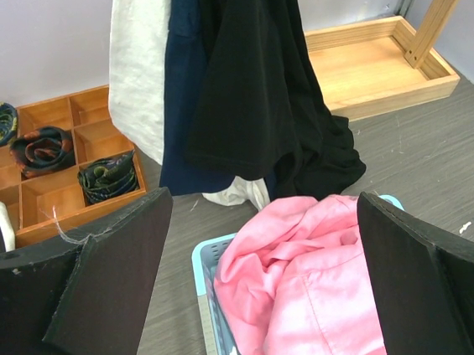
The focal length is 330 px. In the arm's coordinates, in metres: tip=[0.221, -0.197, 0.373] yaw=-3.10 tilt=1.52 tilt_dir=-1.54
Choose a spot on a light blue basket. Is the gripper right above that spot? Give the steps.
Light blue basket: pixel (221, 347)
Spot straight below the gripper: (254, 323)
Error right in the image ≈ -0.039 m
Error up in the image ≈ -0.023 m
Image right, in the arm's axes = (cos(yaw), sin(yaw)) = (cos(-3.10), sin(-3.10)) = (-0.999, -0.042)
Image up, in the arm's axes = (-sin(yaw), cos(yaw)) = (0.042, -0.999)
Move = error right × image right + error up × image up = -0.039 × (-0.999, -0.042) + (-0.023) × (0.042, -0.999) = (0.038, 0.025) m
New position = tip + move = (0.221, -0.197) + (0.038, 0.025) = (0.259, -0.172) m
Length of the move = √(0.038² + 0.025²) = 0.045 m
Lined up (within 0.02 m)? 0.045 ≥ 0.02, so no
